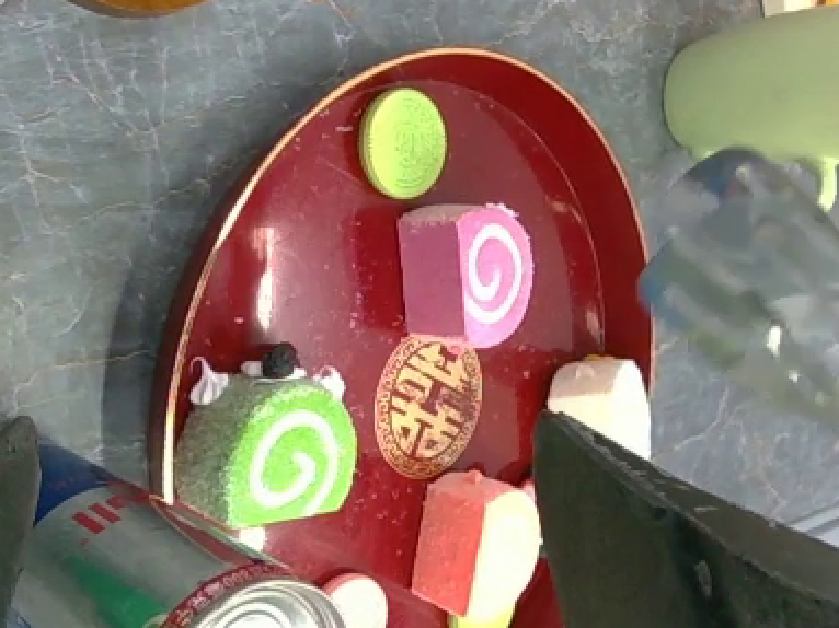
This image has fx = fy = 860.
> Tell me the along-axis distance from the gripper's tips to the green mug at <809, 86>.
Close to 278 millimetres.
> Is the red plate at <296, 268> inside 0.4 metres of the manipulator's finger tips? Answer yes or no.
yes
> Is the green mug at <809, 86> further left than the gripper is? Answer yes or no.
no
